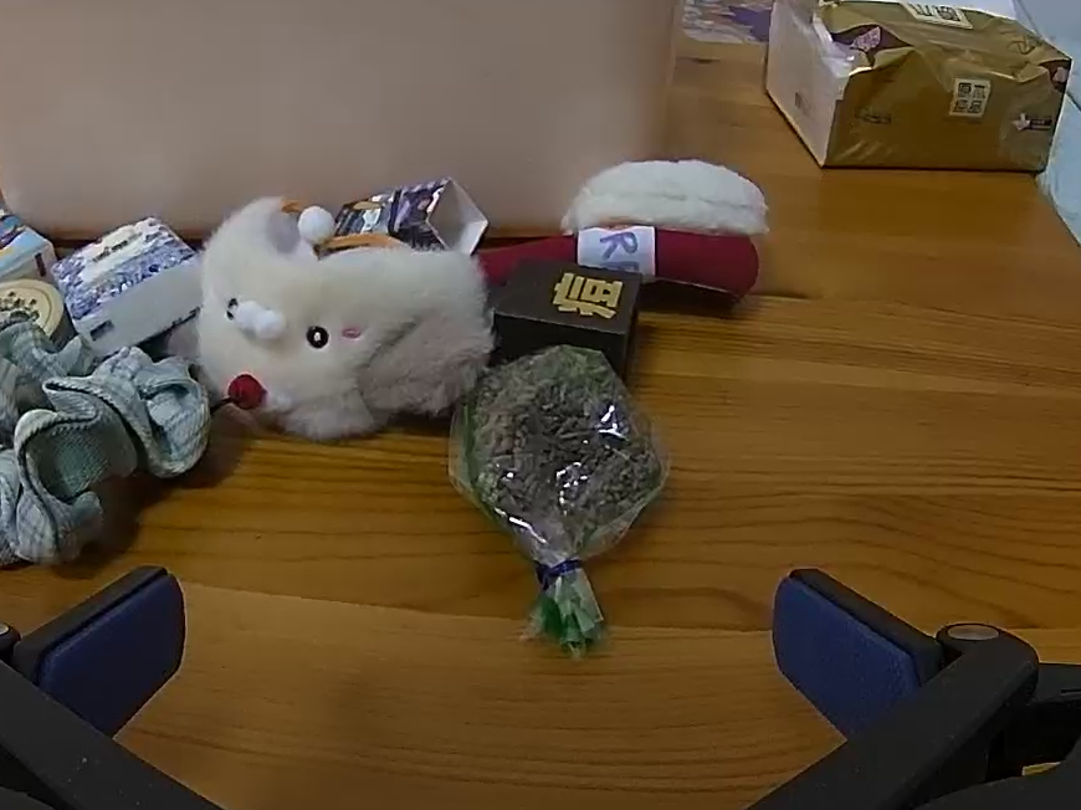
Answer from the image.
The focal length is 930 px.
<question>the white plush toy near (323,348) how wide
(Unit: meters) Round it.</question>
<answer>About 0.06 m.</answer>
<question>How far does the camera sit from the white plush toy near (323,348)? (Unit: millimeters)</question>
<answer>251 mm.</answer>
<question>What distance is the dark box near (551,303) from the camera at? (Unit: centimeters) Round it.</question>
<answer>Maybe 26 cm.</answer>
